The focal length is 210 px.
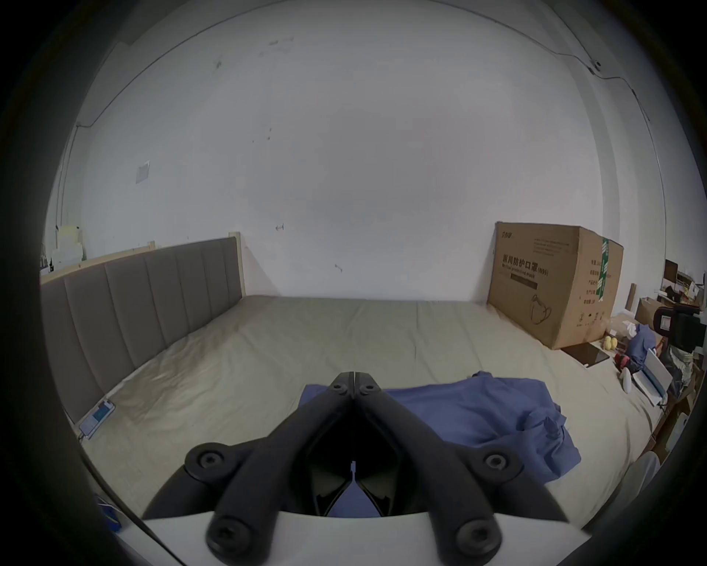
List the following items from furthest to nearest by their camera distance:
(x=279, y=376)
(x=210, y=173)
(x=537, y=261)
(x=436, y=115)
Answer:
(x=210, y=173)
(x=436, y=115)
(x=537, y=261)
(x=279, y=376)

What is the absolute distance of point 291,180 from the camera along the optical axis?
1.006 m

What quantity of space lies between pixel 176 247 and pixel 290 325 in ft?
1.850

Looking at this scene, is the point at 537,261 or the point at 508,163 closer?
the point at 537,261

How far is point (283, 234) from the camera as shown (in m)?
1.085

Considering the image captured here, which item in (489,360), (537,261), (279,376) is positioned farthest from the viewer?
(537,261)

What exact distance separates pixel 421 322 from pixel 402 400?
1.556ft

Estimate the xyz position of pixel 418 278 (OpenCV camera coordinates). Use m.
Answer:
(0.357, -0.030, 1.122)

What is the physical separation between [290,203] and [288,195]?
0.146 feet

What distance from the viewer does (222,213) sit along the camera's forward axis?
105.6cm

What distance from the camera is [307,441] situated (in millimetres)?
56

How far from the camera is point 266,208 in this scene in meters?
1.048

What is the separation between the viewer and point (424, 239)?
3.496ft

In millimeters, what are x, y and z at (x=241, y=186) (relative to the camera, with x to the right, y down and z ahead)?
(-652, -563, 1015)

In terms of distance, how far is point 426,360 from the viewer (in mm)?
586

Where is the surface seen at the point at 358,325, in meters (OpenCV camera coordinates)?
(0.016, 0.167, 0.815)

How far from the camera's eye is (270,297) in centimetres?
112.2

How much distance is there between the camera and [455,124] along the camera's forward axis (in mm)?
875

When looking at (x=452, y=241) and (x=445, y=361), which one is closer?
(x=445, y=361)

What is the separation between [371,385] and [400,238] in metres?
1.046

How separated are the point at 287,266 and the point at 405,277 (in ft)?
2.174

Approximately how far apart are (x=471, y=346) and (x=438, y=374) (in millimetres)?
229

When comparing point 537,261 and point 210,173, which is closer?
point 537,261
